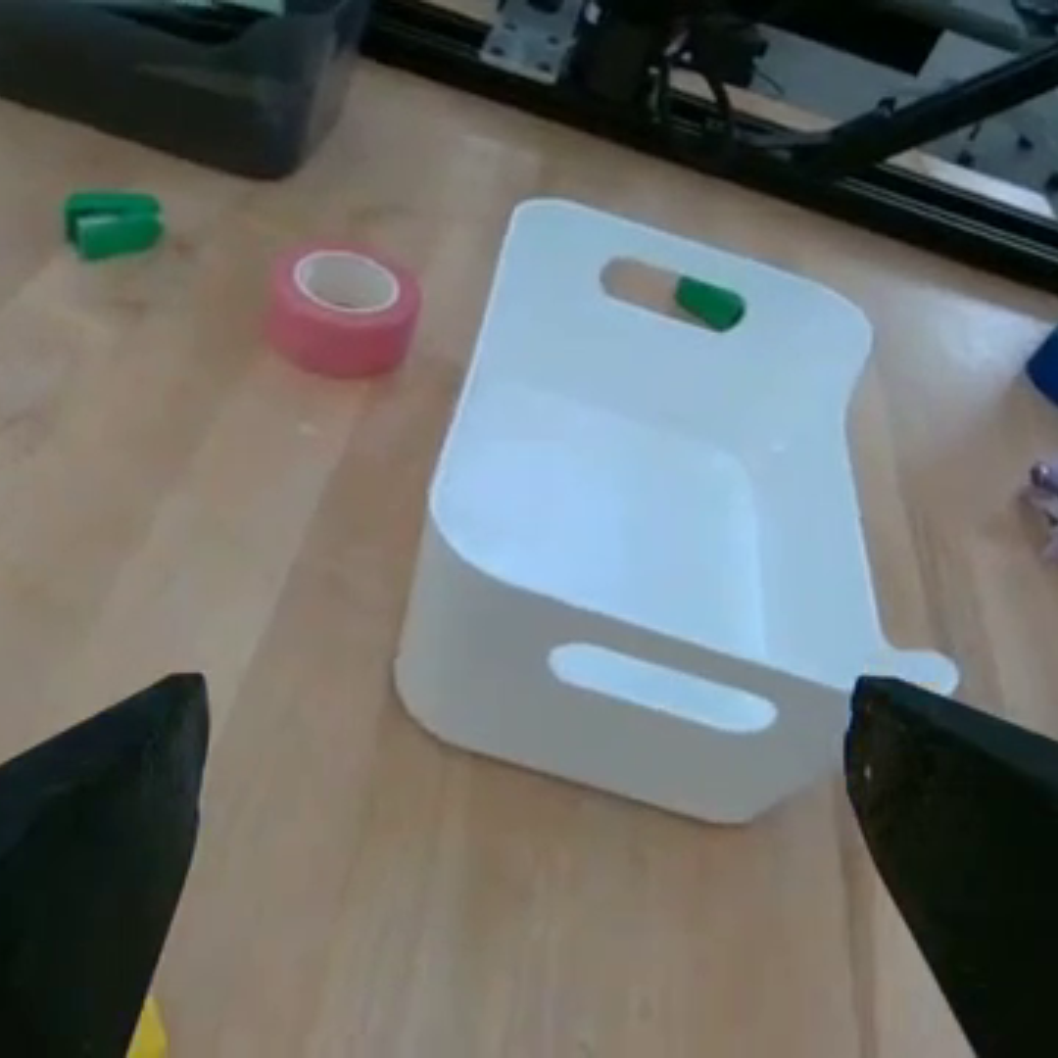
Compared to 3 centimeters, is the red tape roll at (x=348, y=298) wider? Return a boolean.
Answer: True
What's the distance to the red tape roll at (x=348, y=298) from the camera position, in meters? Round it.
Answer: 0.39
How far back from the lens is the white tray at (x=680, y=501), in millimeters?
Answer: 377
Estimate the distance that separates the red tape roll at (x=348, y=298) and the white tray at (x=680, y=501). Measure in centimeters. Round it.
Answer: 16
